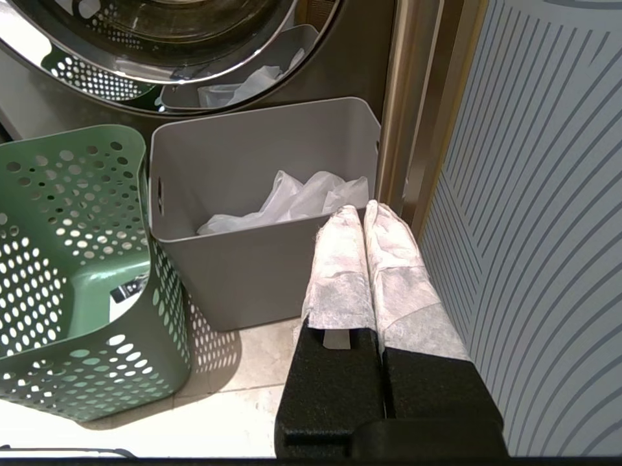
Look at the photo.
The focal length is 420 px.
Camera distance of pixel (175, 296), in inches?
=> 26.0 in
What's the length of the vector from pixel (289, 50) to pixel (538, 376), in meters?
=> 0.565 m
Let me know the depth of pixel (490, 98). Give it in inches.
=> 11.7 in
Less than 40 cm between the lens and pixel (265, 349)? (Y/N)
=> N
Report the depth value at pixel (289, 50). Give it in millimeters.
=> 646 mm
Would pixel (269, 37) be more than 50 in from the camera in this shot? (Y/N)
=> N
